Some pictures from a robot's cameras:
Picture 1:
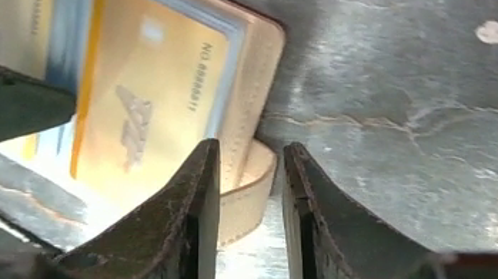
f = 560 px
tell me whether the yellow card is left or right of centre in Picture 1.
left
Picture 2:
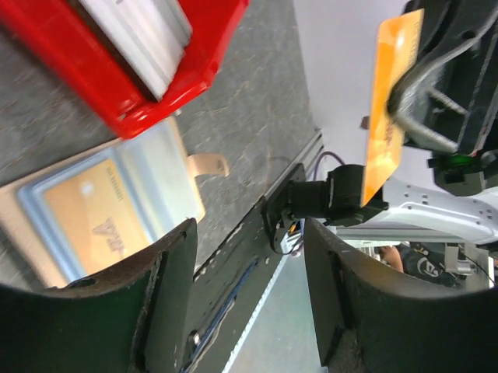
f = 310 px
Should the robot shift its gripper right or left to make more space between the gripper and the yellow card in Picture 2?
right
